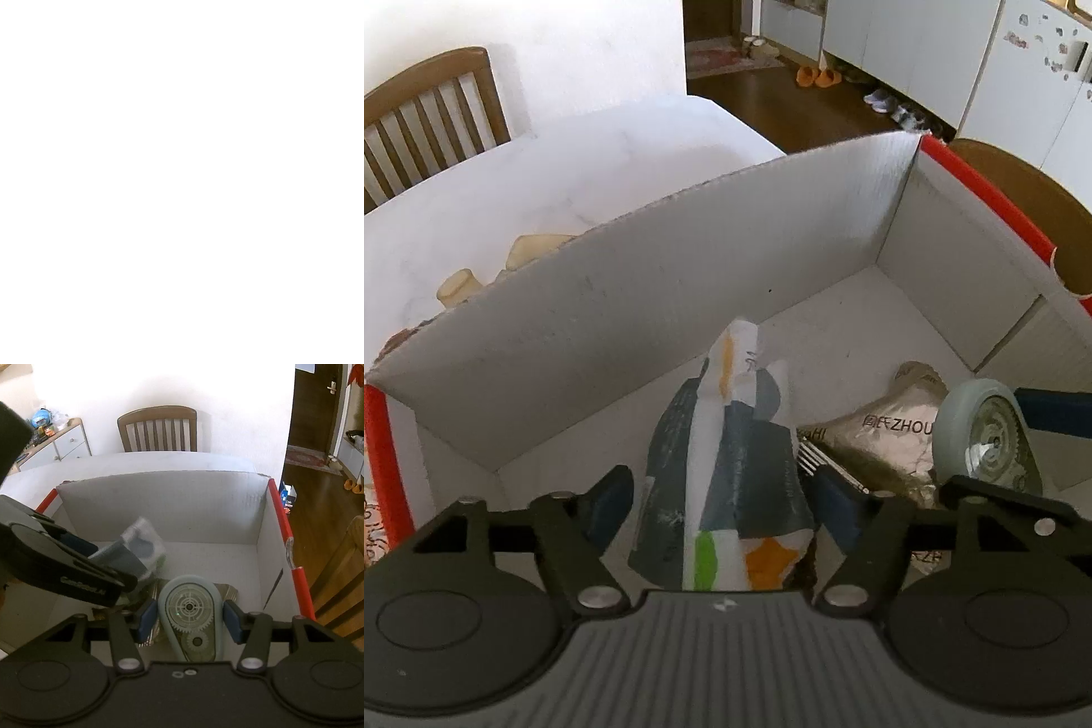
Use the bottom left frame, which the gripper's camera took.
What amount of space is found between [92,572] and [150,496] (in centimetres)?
14.1

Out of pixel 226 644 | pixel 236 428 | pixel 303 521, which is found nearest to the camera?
pixel 226 644

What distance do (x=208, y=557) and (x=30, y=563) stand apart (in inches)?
8.49

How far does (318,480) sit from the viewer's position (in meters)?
1.773

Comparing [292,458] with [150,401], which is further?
[292,458]

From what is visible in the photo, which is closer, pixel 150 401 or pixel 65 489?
pixel 65 489

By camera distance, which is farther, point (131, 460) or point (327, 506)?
point (327, 506)

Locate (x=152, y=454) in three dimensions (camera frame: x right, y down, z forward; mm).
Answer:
(-80, -245, 521)

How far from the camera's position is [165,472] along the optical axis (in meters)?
0.223

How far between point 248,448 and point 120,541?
116.0 cm

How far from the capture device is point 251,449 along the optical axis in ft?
3.610

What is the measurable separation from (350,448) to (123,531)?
107.86 inches

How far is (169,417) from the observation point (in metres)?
0.979

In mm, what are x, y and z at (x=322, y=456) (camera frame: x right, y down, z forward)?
(1843, -1226, 2123)

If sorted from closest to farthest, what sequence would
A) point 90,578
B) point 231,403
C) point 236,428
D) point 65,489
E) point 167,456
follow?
point 90,578 → point 65,489 → point 167,456 → point 231,403 → point 236,428

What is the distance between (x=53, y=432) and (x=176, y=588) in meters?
1.354

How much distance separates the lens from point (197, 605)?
5.38 inches

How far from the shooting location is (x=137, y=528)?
21.4 centimetres

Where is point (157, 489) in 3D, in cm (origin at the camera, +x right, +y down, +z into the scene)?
(-3.0, -6.6, 24.0)

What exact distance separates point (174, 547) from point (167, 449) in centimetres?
104.8

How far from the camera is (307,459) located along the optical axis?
80.79 inches

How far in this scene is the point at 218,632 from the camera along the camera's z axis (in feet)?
0.428

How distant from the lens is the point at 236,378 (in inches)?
31.61
